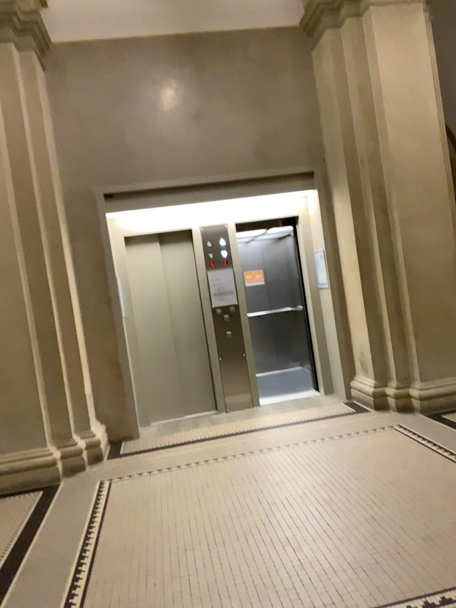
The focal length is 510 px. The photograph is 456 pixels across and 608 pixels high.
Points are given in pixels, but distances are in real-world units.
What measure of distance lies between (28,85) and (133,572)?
166 inches

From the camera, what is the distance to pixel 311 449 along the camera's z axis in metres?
4.25

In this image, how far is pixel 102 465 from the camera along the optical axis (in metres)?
4.44

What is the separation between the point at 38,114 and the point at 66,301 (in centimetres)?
179

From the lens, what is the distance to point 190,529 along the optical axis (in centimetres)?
311

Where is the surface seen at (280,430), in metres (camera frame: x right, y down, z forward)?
(0.51, 1.28, 4.88)

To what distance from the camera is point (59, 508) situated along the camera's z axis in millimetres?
3688

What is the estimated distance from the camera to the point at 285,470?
386 cm

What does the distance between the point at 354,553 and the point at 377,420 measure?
215cm

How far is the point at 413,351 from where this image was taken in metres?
4.93

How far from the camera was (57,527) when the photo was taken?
3.38 meters

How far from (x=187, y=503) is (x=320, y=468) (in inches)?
40.8

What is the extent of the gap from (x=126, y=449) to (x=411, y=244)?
3.41m

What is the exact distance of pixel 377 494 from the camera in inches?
128

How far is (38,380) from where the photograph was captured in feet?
14.9

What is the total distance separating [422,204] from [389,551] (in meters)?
3.39

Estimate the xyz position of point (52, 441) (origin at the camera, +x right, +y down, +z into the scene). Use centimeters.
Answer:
(-159, 131, 461)

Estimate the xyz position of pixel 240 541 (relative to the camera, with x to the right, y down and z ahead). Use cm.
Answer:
(7, 139, 288)
